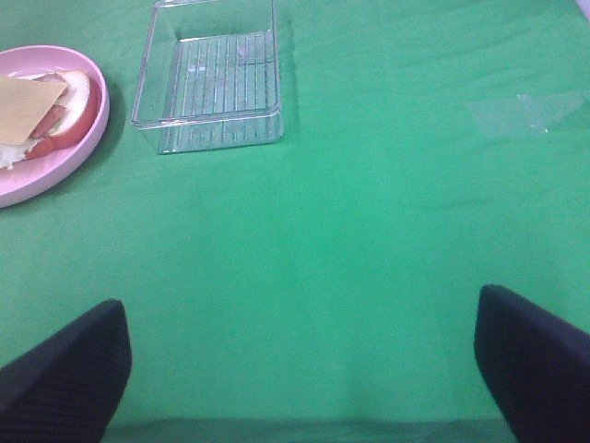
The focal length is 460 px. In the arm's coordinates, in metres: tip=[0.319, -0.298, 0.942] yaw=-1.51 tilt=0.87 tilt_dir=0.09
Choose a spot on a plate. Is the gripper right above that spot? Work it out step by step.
Plate: at (31, 177)
Where the gripper would land: (297, 407)
Offset right in the picture ≈ -0.242 m
Offset up in the picture ≈ 0.198 m
Picture right, in the arm's axes = (cos(yaw), sin(yaw)) = (cos(-1.51), sin(-1.51)) = (0.061, -0.998)
Picture up, in the arm's axes = (-sin(yaw), cos(yaw)) = (0.998, 0.061)
Move = offset right · picture right + offset up · picture up = -0.242 · (0.061, -0.998) + 0.198 · (0.998, 0.061) = (0.183, 0.254) m
Goal = tip + move = (0.319, -0.298) + (0.183, 0.254) = (0.502, -0.044) m
Distance to move = √(0.183² + 0.254²) = 0.313 m
Lined up (within 0.02 m)? 0.313 ≥ 0.02, so no
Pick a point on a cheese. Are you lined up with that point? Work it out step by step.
Cheese: at (25, 99)
Where the gripper would land: (297, 407)
Offset right in the picture ≈ -0.261 m
Offset up in the picture ≈ 0.276 m
Picture right, in the arm's axes = (cos(yaw), sin(yaw)) = (cos(-1.51), sin(-1.51)) = (0.061, -0.998)
Picture up, in the arm's axes = (-sin(yaw), cos(yaw)) = (0.998, 0.061)
Move = offset right · picture right + offset up · picture up = -0.261 · (0.061, -0.998) + 0.276 · (0.998, 0.061) = (0.260, 0.277) m
Goal = tip + move = (0.319, -0.298) + (0.260, 0.277) = (0.579, -0.021) m
Distance to move = √(0.260² + 0.277²) = 0.380 m
Lined up (within 0.02 m)? 0.380 ≥ 0.02, so no
